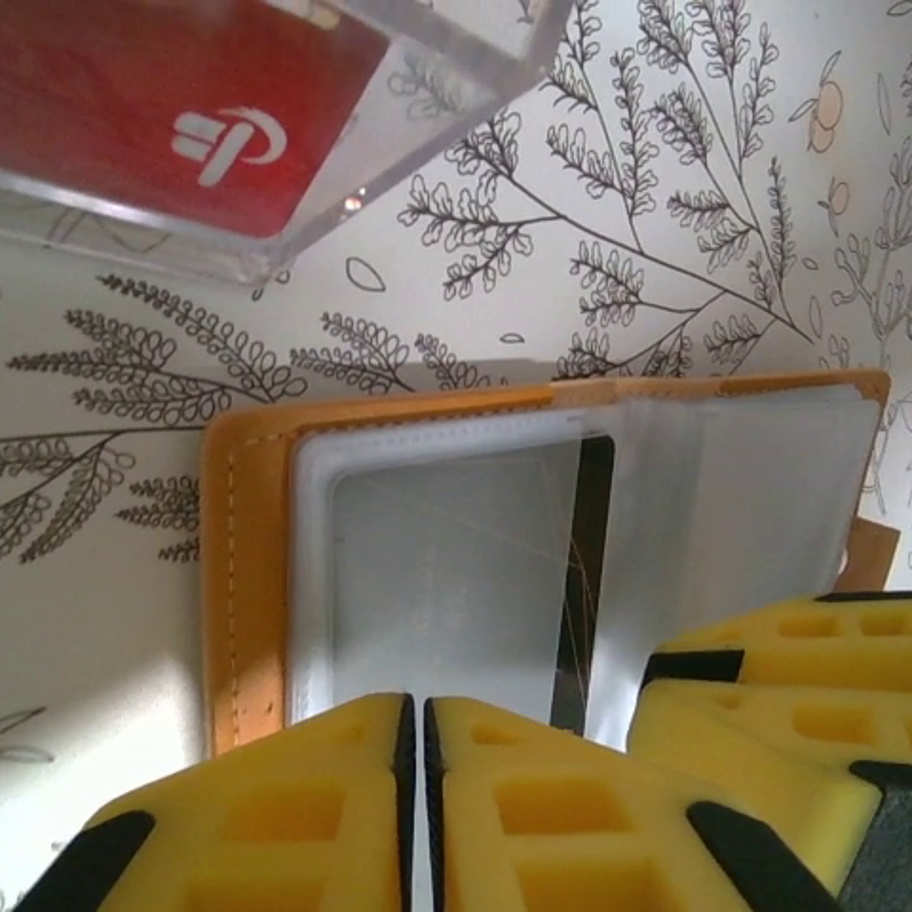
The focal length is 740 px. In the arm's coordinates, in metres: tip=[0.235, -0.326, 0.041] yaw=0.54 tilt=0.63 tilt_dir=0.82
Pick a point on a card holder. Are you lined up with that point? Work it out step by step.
Card holder: at (242, 570)
Where the gripper would land, going straight down: (346, 662)
Error right in the picture: about -0.014 m
Error up in the picture: about 0.018 m
Picture right, in the arm's axes = (cos(yaw), sin(yaw)) = (cos(0.54), sin(0.54)) = (0.858, 0.514)
Picture up, in the arm's axes = (-sin(yaw), cos(yaw)) = (-0.514, 0.858)
Move = error right * picture right + error up * picture up = -0.014 * (0.858, 0.514) + 0.018 * (-0.514, 0.858) = (-0.021, 0.008) m
Goal = tip + move = (0.235, -0.326) + (-0.021, 0.008) = (0.214, -0.318) m
Length of the move = sqrt((-0.021)^2 + 0.008^2) = 0.022 m
Lined up (within 0.02 m)? 0.022 >= 0.02, so no
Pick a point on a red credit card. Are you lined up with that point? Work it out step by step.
Red credit card: at (76, 94)
Where the gripper would land, going straight down: (346, 662)
Error right in the picture: about -0.029 m
Error up in the picture: about 0.072 m
Picture right, in the arm's axes = (cos(yaw), sin(yaw)) = (cos(0.54), sin(0.54)) = (0.858, 0.514)
Picture up, in the arm's axes = (-sin(yaw), cos(yaw)) = (-0.514, 0.858)
Move = error right * picture right + error up * picture up = -0.029 * (0.858, 0.514) + 0.072 * (-0.514, 0.858) = (-0.062, 0.047) m
Goal = tip + move = (0.235, -0.326) + (-0.062, 0.047) = (0.173, -0.279) m
Length of the move = sqrt((-0.062)^2 + 0.047^2) = 0.078 m
Lined up (within 0.02 m)? 0.078 >= 0.02, so no
